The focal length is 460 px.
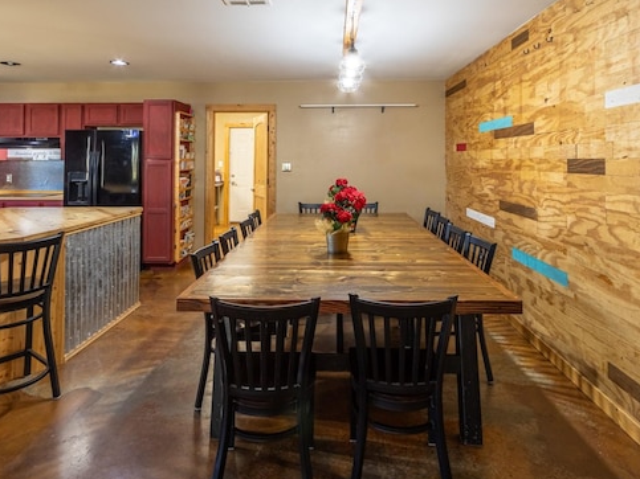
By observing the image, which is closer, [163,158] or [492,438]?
[492,438]

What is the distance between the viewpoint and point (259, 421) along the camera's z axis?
7.91 feet

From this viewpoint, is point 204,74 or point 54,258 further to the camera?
point 204,74

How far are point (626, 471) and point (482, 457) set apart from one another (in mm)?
599

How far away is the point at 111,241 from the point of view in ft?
12.3

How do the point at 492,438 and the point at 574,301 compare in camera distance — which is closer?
the point at 492,438

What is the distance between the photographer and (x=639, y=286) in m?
2.14

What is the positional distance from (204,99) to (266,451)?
5241 millimetres

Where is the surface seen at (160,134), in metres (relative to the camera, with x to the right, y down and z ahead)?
(-1.96, -1.30, 5.86)

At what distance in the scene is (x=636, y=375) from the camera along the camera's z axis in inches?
85.1

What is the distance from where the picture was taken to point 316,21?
12.1 ft

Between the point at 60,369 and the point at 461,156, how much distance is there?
4.50 meters

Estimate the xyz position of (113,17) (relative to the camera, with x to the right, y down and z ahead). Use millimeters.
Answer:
(-1595, -1718, 3718)

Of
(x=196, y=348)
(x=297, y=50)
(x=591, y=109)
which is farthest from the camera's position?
(x=297, y=50)

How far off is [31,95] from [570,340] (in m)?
7.02

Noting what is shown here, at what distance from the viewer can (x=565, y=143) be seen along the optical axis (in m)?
2.93

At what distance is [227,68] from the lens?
17.9 feet

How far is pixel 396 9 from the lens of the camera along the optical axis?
3395mm

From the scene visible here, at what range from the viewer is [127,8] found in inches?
138

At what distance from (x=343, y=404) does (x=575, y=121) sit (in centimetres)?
220

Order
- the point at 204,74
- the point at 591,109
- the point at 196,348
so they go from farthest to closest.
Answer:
1. the point at 204,74
2. the point at 196,348
3. the point at 591,109

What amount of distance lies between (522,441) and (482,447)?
218mm

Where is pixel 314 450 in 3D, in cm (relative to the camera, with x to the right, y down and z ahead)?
(-2, 98, 212)
